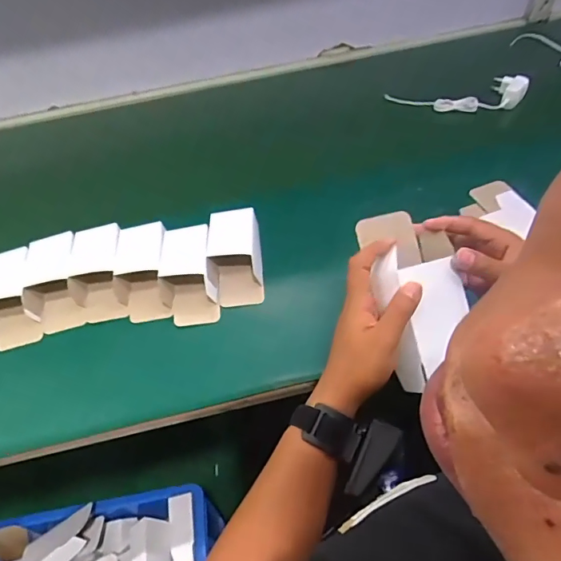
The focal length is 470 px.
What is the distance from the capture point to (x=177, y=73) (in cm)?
124.4

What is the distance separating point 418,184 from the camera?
0.78m

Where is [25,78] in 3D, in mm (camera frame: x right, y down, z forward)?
(-676, -535, 1247)

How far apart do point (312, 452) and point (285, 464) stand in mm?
26

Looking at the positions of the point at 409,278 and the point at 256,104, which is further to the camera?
the point at 256,104

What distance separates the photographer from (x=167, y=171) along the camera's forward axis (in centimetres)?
140.3

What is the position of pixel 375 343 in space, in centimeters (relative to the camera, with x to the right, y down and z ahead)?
(8.5, 5.6, 41.8)

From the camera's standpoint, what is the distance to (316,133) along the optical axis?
1193mm

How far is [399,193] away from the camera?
776 millimetres

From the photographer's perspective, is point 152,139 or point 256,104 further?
point 152,139

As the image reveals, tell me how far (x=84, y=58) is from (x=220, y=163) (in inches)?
16.77

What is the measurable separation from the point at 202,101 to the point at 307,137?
0.27 metres

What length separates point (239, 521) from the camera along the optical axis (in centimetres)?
39.3

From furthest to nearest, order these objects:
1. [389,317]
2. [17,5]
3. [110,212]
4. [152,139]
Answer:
[110,212] → [152,139] → [17,5] → [389,317]

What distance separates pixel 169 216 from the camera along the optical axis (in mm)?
1550

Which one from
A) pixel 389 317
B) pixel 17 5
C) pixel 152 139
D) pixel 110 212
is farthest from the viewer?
pixel 110 212

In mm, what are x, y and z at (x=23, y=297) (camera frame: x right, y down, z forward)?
(-356, 24, 651)

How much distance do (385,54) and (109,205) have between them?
945mm

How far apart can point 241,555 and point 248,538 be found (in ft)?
0.04

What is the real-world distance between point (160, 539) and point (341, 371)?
0.61 metres

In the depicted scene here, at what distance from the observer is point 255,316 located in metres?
0.67

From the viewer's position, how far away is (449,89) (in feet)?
3.62

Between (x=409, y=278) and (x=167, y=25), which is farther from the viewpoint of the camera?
(x=167, y=25)
